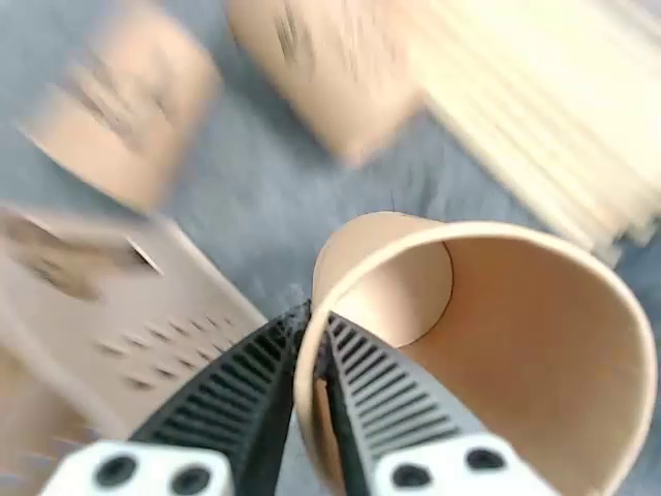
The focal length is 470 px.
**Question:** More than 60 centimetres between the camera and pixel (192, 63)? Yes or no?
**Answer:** no

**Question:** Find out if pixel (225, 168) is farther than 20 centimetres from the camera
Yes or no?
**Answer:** yes

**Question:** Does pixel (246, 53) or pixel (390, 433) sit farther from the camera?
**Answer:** pixel (246, 53)

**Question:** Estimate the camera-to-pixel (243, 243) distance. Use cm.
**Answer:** 28

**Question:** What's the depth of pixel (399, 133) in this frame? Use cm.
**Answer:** 26

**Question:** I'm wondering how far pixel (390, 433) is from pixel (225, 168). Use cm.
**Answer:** 22

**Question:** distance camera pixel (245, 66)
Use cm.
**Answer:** 28

